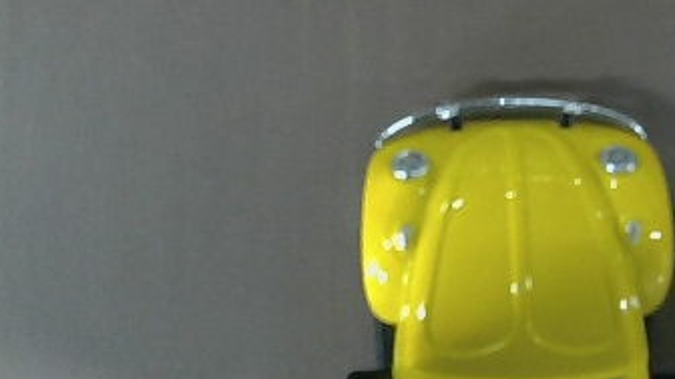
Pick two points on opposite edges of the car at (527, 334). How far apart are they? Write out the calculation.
Actual size ≈ 3.7 cm
Endpoints: (394, 334), (645, 334)
Size in pixels = 645 - 394 = 251 px
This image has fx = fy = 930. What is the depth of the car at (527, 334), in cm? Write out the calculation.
Depth = focal length · actual size / size in pixels = 930 · 3.7 / 251 = 13.7 cm
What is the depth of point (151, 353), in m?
0.17
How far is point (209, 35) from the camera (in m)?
0.16
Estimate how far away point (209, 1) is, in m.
0.16
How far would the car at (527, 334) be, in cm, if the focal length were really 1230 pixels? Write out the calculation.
Depth = focal length · actual size / size in pixels = 1230 · 3.7 / 251 = 18.1 cm
